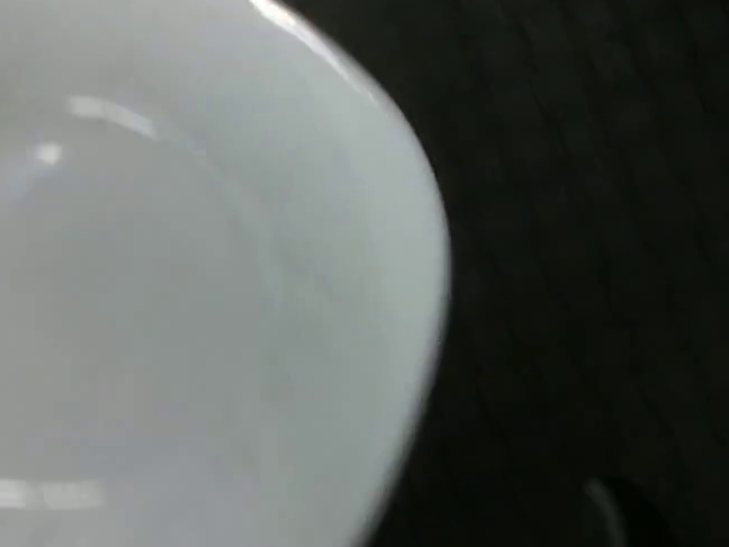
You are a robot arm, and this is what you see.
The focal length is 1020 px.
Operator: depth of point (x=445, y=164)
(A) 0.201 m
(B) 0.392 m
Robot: A
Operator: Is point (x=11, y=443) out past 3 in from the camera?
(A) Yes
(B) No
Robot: A
